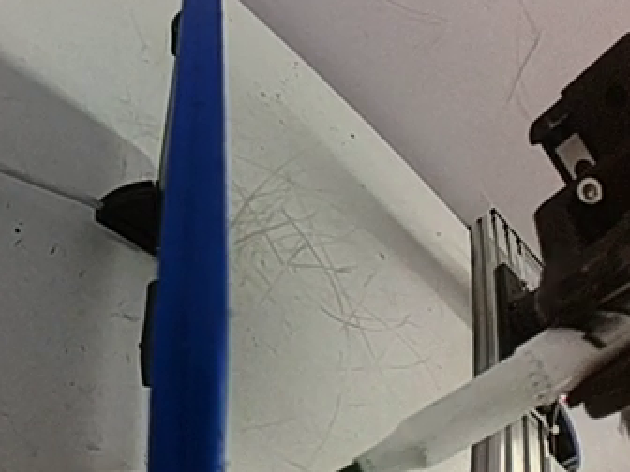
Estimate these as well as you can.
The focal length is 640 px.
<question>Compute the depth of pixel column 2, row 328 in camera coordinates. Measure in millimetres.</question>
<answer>Estimated at 247 millimetres.</answer>
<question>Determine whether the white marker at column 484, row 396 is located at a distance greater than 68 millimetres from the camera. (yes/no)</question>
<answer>yes</answer>
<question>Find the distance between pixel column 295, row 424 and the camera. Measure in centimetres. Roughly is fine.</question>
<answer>About 35 centimetres from the camera.</answer>
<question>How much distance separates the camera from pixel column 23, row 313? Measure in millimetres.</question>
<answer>Roughly 261 millimetres from the viewpoint.</answer>
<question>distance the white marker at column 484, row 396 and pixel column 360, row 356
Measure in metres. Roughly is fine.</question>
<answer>~0.36 metres</answer>
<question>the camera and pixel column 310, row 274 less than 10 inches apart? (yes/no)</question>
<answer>no</answer>
